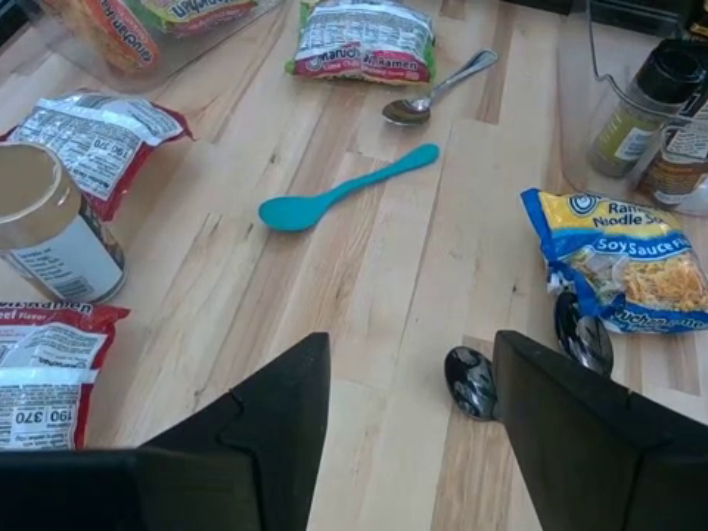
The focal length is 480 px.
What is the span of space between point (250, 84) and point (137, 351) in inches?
10.96

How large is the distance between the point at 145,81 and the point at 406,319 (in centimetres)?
33.7

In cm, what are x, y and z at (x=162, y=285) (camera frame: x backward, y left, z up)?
(-36.0, 14.1, -1.5)

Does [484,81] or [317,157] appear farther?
[484,81]

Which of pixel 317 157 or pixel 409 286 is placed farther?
pixel 317 157

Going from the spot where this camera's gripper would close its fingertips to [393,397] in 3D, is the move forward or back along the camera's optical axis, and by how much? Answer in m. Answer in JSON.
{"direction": "forward", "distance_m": 0.216}

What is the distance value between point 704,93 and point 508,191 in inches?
6.18

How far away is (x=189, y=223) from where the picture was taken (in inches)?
15.29

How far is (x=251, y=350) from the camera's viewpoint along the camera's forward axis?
33.8cm

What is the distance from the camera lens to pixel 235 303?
35.5 centimetres

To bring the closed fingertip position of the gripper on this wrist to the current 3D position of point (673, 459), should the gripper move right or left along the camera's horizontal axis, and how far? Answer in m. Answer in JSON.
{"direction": "right", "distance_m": 0.021}

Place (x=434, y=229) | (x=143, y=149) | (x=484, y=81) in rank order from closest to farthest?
(x=143, y=149) < (x=434, y=229) < (x=484, y=81)

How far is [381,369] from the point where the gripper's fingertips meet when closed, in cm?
23.2

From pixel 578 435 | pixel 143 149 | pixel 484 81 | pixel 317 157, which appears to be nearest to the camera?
pixel 578 435

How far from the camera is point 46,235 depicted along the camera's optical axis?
272 mm

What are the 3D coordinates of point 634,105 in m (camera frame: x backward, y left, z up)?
(-0.356, -0.216, 0.123)

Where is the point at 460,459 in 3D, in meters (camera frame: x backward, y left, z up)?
(-0.306, -0.070, -0.126)

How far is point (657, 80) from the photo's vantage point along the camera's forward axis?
351mm

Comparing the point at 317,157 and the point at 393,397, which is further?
the point at 317,157

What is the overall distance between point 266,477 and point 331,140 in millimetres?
405

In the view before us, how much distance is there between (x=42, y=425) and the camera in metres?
0.270

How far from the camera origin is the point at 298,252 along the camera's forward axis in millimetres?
379

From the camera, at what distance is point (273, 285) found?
1.194ft

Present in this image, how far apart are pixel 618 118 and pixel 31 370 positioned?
0.457 m

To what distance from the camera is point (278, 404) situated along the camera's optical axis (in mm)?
70

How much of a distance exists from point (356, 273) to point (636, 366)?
8.68 inches

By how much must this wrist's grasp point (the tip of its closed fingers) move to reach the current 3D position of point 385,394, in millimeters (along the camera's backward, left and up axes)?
(-217, -7, -68)
